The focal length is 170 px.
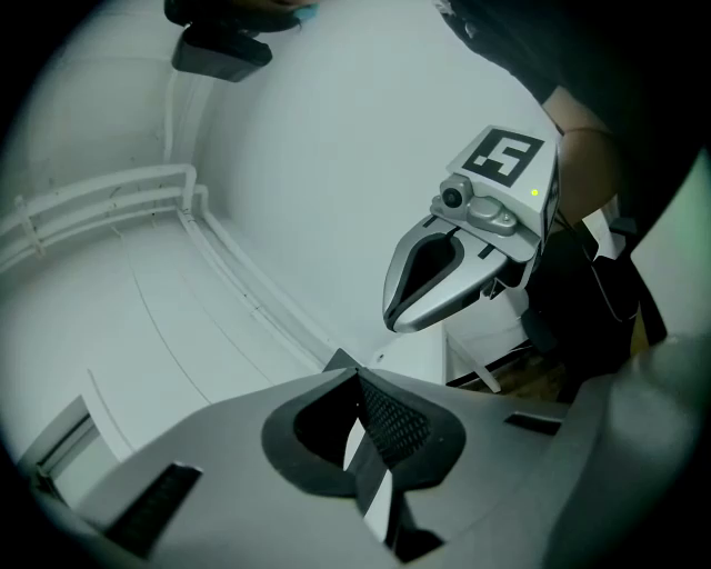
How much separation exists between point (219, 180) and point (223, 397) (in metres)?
1.492

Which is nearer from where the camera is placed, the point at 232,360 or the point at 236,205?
the point at 232,360

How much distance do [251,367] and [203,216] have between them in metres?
1.015

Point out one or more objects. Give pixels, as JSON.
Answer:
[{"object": "dark fixture", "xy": [221, 50]}]

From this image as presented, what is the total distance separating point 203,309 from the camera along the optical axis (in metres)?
0.704

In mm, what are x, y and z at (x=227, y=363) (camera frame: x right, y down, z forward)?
(-640, 397, 674)

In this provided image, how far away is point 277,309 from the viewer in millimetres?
943

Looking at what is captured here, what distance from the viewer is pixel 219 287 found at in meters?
0.794

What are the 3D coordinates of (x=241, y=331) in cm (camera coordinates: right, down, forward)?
(-60.6, 25.1, 78.0)

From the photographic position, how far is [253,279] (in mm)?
929

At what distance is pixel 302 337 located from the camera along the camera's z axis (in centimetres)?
96.3

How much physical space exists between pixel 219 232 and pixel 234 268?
0.917 ft

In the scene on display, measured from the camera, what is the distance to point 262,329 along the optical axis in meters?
0.850

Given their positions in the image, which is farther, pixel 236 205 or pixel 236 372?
pixel 236 205

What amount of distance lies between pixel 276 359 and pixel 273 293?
38.7 cm

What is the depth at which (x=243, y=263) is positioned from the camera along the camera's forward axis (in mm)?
924

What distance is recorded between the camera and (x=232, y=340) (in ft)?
2.417
